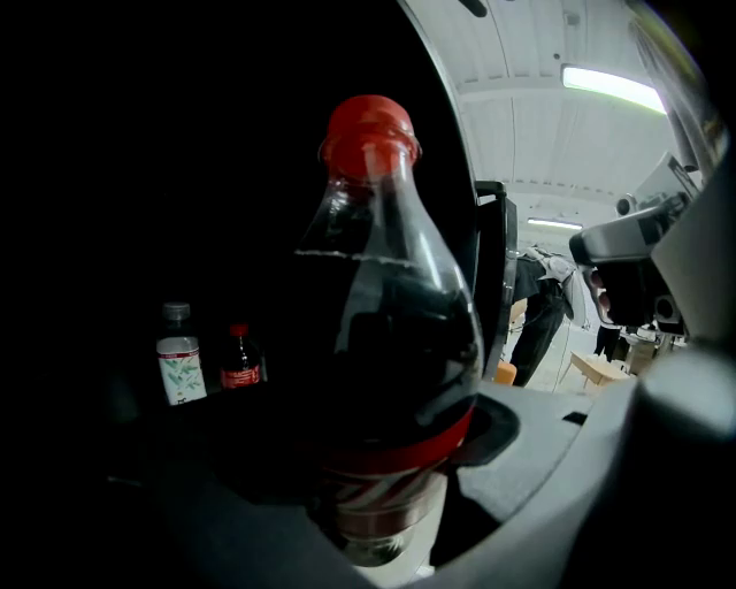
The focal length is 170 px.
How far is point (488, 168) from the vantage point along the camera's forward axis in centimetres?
203.8

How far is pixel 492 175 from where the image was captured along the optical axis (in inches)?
84.61

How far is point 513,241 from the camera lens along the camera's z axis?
18.8 centimetres

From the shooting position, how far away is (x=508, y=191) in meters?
2.350

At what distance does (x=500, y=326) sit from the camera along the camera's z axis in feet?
0.637

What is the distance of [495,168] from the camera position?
6.496 feet

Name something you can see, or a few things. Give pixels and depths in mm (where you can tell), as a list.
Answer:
- water bottle [176,366]
- small red-capped bottle [239,361]: 200 mm
